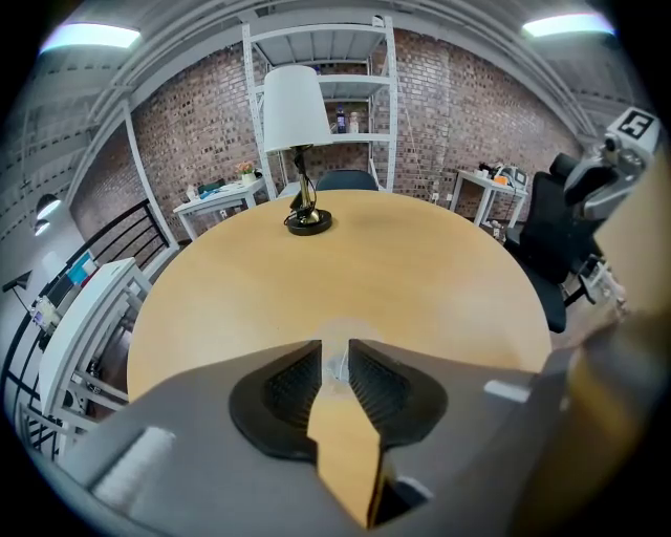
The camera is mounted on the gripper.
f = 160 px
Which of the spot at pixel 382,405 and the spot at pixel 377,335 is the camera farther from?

spot at pixel 377,335

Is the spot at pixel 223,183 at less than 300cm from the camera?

Yes.

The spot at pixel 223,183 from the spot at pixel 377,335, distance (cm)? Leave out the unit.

184.1

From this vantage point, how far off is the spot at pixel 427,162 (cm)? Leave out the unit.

157.4

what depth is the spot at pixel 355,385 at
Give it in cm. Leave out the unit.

8.8

